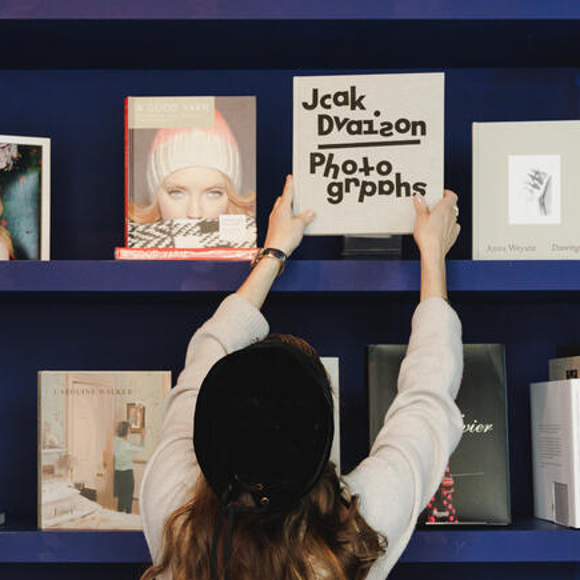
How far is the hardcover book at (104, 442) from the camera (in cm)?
204.7
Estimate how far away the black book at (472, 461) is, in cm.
206.4
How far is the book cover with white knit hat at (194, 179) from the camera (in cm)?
204.3
